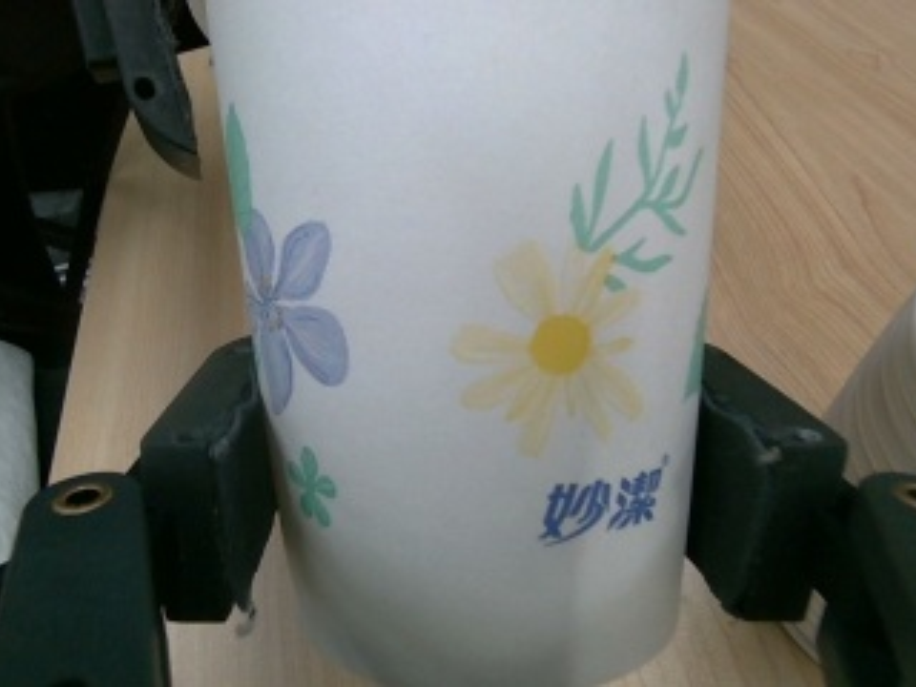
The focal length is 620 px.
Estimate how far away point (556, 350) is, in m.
0.061
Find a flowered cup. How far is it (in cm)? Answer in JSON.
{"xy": [473, 138], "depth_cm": 5.5}
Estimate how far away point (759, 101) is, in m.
0.306
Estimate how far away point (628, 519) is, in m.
0.070
